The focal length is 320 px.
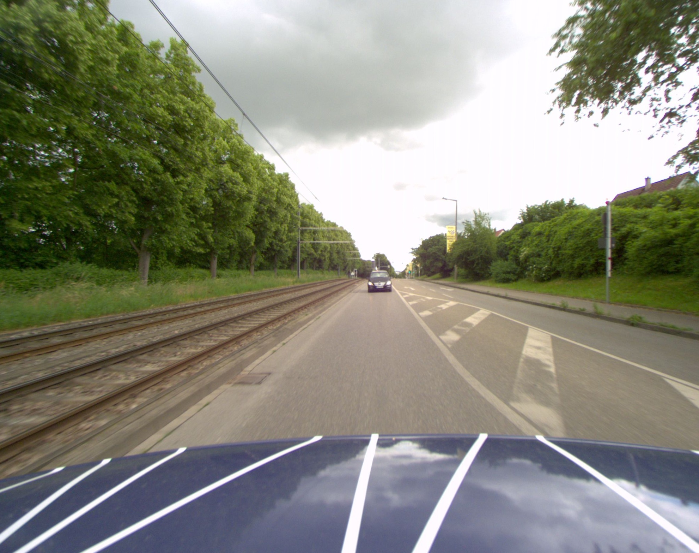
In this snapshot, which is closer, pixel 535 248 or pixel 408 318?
pixel 408 318

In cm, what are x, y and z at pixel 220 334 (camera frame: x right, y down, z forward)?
(-375, 170, 987)

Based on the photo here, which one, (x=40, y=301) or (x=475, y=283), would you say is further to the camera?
(x=475, y=283)

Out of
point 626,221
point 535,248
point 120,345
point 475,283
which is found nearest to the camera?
point 120,345

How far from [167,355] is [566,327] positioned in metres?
10.6

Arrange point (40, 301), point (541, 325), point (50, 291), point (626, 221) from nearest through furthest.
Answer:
point (541, 325) → point (40, 301) → point (50, 291) → point (626, 221)

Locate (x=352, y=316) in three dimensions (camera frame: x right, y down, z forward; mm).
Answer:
(173, 1495, 12018)

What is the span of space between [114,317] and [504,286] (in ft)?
80.4

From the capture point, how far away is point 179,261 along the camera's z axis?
1109 inches

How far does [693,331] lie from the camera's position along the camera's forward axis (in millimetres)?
7644

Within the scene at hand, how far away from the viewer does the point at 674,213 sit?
1280 centimetres

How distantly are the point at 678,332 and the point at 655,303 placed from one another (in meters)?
4.93

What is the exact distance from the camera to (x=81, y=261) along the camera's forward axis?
18.9 m

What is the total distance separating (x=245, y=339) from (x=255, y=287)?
17888 millimetres

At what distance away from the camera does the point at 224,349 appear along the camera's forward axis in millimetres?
7324

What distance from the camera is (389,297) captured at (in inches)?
789

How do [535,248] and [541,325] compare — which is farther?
[535,248]

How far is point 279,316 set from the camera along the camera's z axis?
1366 centimetres

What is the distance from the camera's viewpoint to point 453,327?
8991 millimetres

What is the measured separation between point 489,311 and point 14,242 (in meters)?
18.9

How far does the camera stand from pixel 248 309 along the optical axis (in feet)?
50.3

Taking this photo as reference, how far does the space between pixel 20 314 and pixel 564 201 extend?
31.8 m

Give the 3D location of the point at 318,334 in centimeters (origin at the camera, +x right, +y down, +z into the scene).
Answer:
(-78, 157, 878)
